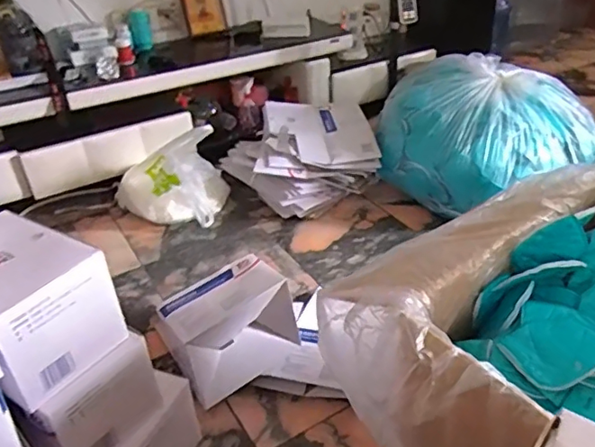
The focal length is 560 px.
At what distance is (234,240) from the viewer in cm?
169.3

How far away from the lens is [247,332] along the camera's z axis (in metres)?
1.258

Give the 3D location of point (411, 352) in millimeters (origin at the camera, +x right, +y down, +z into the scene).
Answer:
(137, 155, 662)

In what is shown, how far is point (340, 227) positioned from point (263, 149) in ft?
1.368

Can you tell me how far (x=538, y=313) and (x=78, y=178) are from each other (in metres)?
1.572

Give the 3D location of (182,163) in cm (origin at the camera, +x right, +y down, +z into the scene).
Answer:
(-36.7, -19.2, 181.6)

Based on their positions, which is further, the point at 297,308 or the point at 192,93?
the point at 192,93

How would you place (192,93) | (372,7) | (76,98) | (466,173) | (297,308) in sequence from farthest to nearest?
(372,7) → (192,93) → (76,98) → (466,173) → (297,308)

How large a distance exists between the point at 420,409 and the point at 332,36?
184.6 cm

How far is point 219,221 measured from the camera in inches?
71.83

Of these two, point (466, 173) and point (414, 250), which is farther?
point (466, 173)

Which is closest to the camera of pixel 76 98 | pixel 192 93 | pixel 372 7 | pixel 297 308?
pixel 297 308

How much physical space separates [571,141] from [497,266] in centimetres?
108.9

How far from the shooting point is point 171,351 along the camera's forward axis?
136.5 cm

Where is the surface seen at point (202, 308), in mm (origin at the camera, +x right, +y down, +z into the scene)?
(-206, 186, 1237)

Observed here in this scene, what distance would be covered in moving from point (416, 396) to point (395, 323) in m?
0.100

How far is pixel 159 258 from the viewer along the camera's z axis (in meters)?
1.702

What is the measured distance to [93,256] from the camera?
34.20 inches

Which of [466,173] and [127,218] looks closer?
[466,173]

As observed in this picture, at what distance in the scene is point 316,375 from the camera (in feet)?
4.090

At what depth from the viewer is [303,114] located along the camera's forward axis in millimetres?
1959

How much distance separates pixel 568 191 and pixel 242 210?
1.217 m

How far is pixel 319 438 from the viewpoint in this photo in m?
1.157
